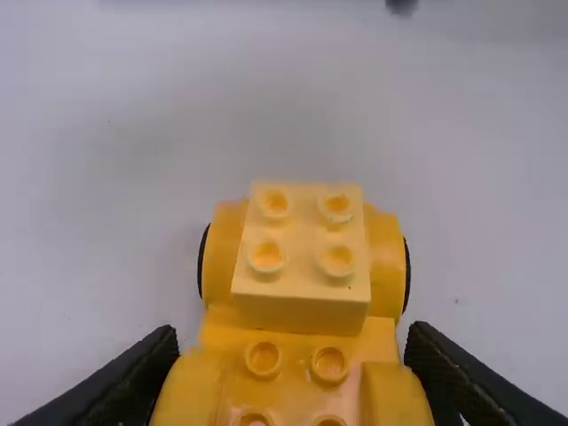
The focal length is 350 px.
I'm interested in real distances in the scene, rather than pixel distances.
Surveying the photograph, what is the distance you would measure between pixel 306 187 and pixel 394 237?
2.8cm

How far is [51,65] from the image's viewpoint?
0.775 ft

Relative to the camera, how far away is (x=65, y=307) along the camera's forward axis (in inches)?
4.61

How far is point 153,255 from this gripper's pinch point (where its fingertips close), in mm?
68

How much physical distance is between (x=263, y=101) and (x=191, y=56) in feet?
0.270

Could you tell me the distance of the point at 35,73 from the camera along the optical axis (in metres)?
0.228

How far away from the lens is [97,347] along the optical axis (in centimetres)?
10.8

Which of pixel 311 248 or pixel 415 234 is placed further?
pixel 415 234

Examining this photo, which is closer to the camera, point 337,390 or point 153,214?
point 337,390

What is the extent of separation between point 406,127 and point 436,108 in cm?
2.9

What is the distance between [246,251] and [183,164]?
0.323ft

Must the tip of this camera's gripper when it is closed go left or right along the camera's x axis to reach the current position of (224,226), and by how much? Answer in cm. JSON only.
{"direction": "left", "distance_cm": 1.9}

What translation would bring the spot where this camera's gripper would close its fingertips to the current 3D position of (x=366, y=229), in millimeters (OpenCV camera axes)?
(20, -31, 1)

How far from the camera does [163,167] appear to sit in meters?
0.165

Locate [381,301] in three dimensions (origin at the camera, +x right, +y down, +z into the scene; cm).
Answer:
(2.4, 2.3, 9.3)

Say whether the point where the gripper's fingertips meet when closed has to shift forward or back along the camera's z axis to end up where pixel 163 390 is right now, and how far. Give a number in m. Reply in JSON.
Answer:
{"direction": "back", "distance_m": 0.024}

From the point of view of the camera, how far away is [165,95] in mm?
210

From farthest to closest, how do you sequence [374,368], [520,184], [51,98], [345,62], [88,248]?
[345,62] > [51,98] > [520,184] > [88,248] > [374,368]

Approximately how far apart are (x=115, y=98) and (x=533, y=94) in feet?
0.843

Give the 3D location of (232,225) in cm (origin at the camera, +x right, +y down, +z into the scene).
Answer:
(-1.7, 0.3, 9.9)

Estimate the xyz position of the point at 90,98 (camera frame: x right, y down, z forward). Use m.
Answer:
(-0.122, -0.072, 0.208)

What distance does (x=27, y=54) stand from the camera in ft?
0.810

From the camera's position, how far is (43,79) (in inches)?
8.77

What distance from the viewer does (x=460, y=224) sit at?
5.61 inches

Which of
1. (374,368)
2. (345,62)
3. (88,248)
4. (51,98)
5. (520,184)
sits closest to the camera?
(374,368)

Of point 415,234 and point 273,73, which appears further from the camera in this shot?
point 273,73

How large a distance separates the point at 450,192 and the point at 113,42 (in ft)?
0.864
